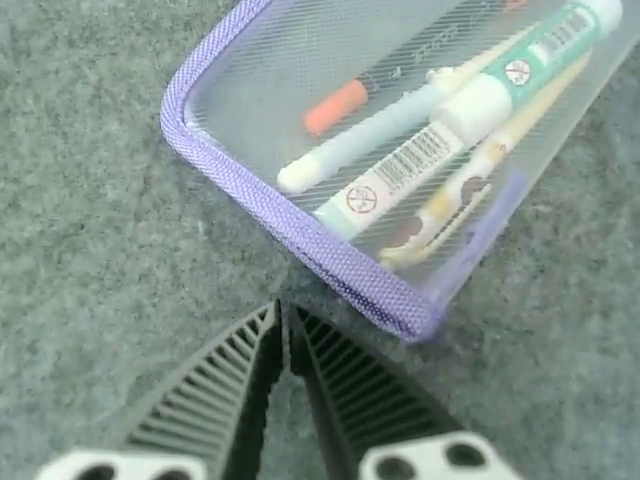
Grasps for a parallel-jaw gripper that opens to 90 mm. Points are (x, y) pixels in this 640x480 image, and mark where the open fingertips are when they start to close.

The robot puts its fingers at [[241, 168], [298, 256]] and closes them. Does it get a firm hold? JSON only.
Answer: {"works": false, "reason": "too_narrow"}

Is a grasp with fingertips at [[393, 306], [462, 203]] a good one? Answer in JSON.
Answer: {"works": false, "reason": "finger_hits_object"}

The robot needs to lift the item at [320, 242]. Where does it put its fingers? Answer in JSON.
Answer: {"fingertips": [[246, 255], [315, 185]]}

